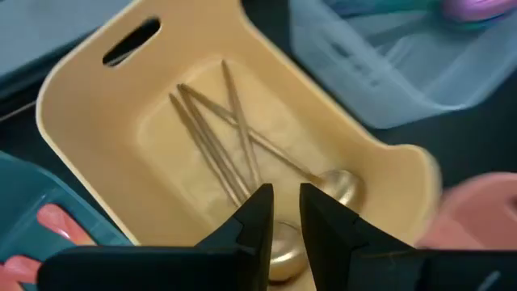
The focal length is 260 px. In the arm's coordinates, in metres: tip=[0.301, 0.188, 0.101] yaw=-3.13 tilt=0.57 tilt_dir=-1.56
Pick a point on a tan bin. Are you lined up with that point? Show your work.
Tan bin: pixel (114, 132)
Going straight down, the gripper lands at: (274, 200)
Offset right in the image ≈ -0.119 m
Offset up in the image ≈ 0.049 m
Image right, in the arm's axes = (cos(yaw), sin(yaw)) = (cos(-3.13), sin(-3.13)) = (-1.000, -0.012)
Image up, in the arm's axes = (-sin(yaw), cos(yaw)) = (0.012, -1.000)
Move = offset right × image right + offset up × image up = -0.119 × (-1.000, -0.012) + 0.049 × (0.012, -1.000) = (0.120, -0.048) m
New position = tip + move = (0.301, 0.188) + (0.120, -0.048) = (0.421, 0.140) m
Length of the move = √(0.120² + (-0.048)²) = 0.129 m
Lined up (within 0.02 m)? 0.129 ≥ 0.02, so no
